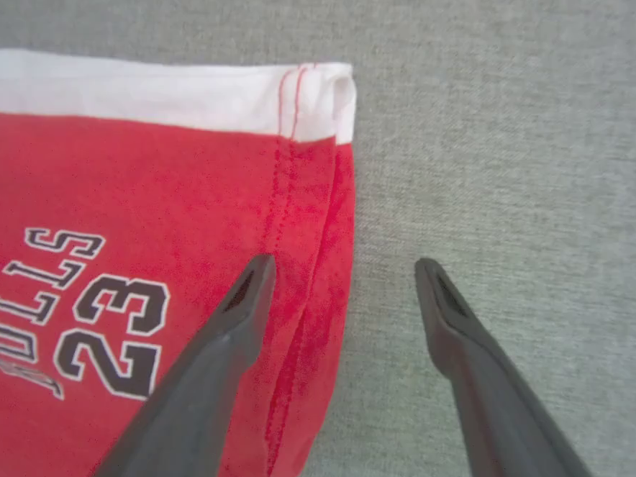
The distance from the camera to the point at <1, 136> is 12.4 centimeters.
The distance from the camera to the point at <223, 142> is 11.5 centimeters.
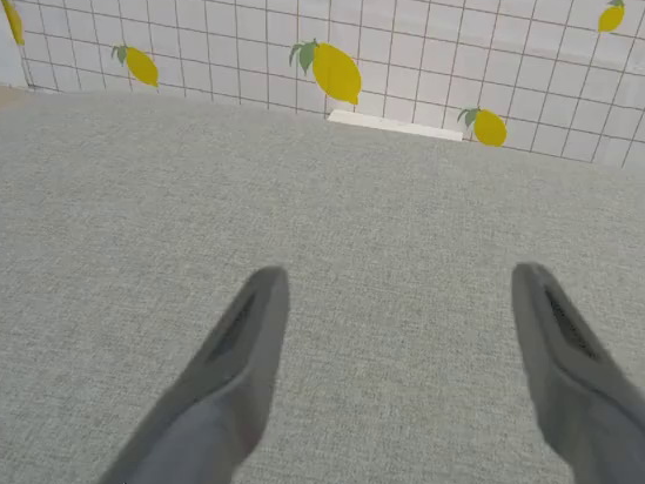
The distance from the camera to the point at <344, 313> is 25.2 centimeters.
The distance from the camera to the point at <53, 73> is 105.9 centimeters.
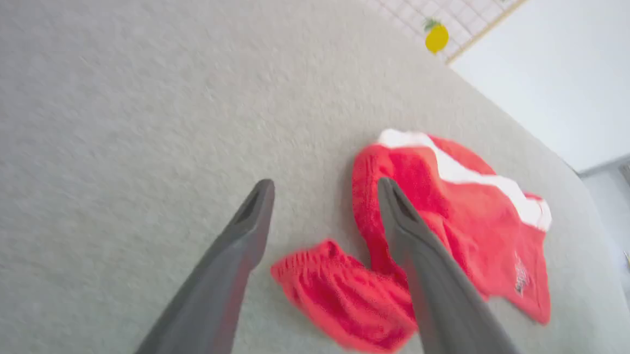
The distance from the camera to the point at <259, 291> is 17.5 centimeters.
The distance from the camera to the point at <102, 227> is 15.0 centimeters.
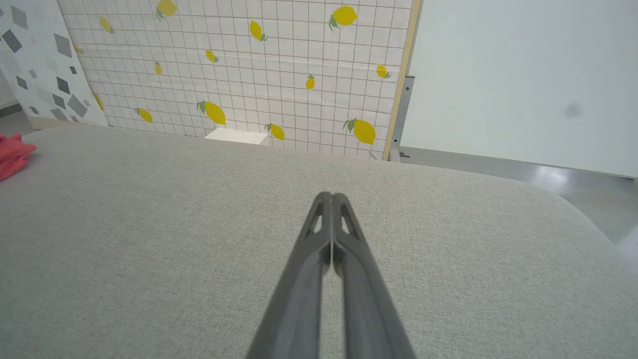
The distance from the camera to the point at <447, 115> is 99.2 centimeters.
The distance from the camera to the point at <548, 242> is 30.8 centimeters.
